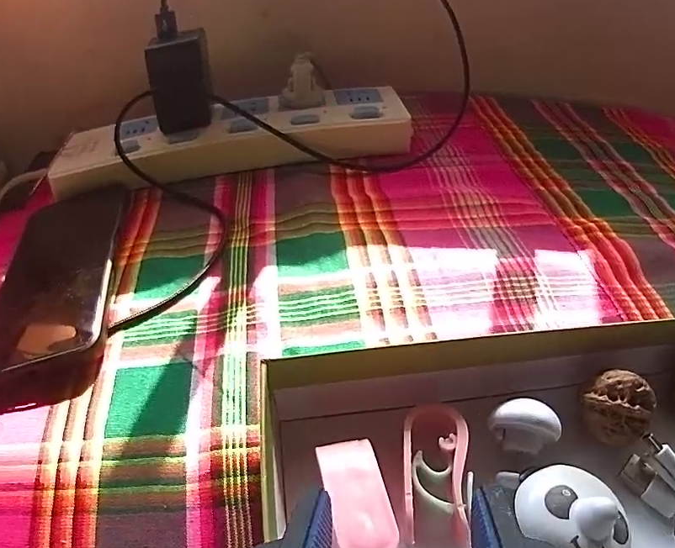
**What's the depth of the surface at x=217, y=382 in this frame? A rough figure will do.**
0.21 metres

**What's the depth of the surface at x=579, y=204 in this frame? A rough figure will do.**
0.31 metres

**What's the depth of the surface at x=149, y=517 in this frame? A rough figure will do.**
0.16 metres

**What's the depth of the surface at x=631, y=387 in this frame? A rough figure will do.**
0.16 metres

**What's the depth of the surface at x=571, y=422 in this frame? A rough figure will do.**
0.18 metres

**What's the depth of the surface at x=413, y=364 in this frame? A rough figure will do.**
0.18 metres

